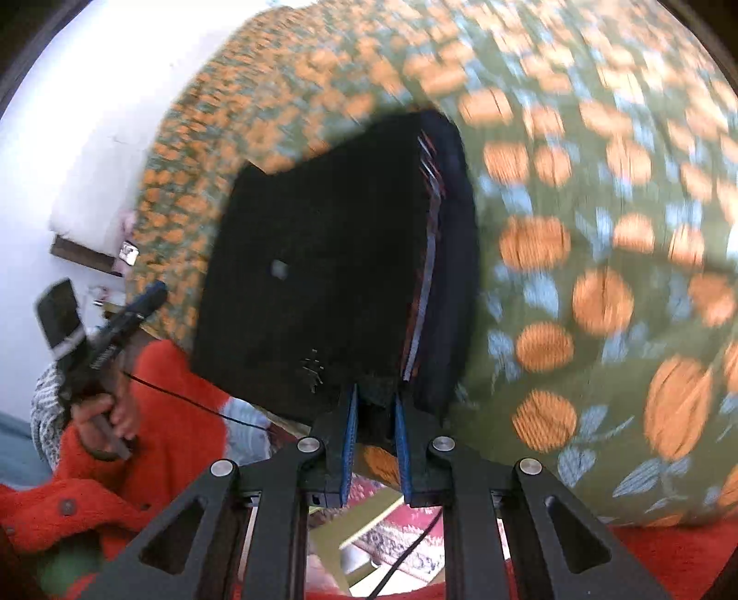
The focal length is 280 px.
the pants at x=323, y=259 depth from viewpoint ... 20 cm
the quilt at x=599, y=231 compared to the spot at pixel x=556, y=142, nearer ... The quilt at x=599, y=231
range to the spot at pixel x=499, y=426 ... 13 cm
nearer the camera, the spot at pixel x=441, y=222 or the spot at pixel x=537, y=453 ... The spot at pixel x=537, y=453
camera proximity the spot at pixel x=171, y=116 vs the spot at pixel x=508, y=454 ... The spot at pixel x=508, y=454
3D dist the spot at pixel x=562, y=395 to the pants at x=323, y=259 ... 18 cm
